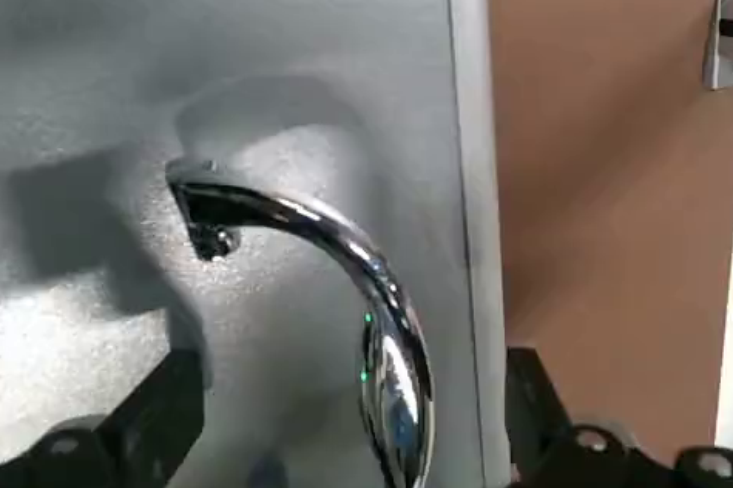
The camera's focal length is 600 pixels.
[request] What's the distance from the claw tips to the folding metal handle? Use a full sentence.
[reply] The folding metal handle lies roughly 1.5 centimeters from the fingertips.
